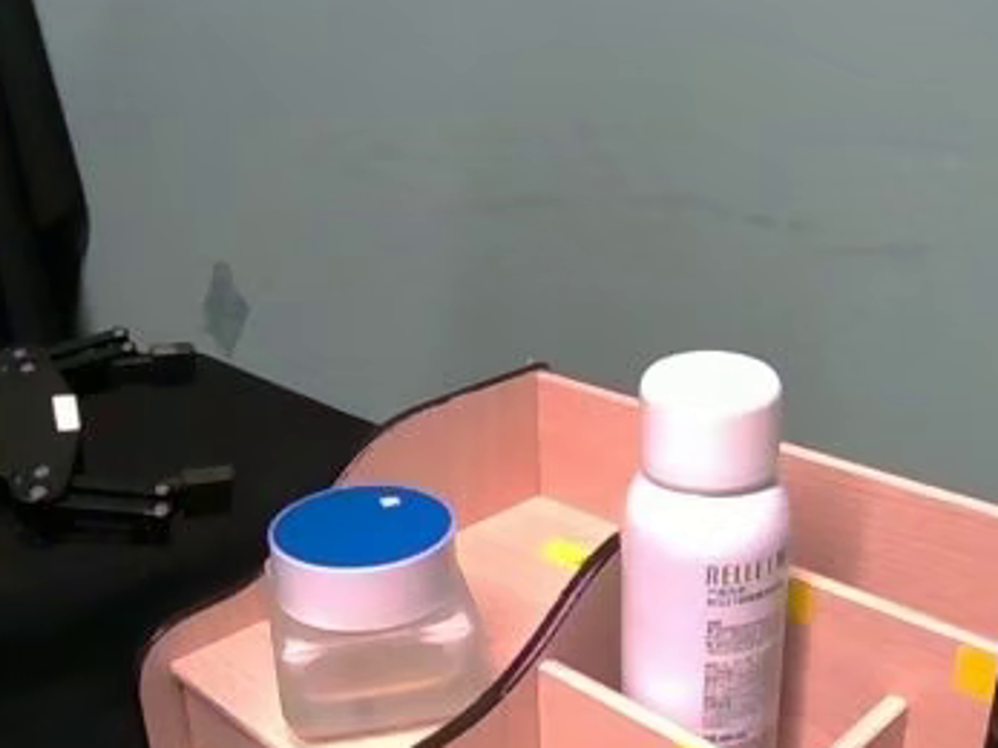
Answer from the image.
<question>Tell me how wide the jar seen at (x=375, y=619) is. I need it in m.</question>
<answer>about 0.057 metres</answer>
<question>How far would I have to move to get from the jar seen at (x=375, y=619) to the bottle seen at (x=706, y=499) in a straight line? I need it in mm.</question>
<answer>about 96 millimetres</answer>
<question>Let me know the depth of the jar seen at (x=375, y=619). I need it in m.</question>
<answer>about 0.309 metres</answer>
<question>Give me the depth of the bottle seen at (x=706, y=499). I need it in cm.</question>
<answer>about 28.0 centimetres</answer>
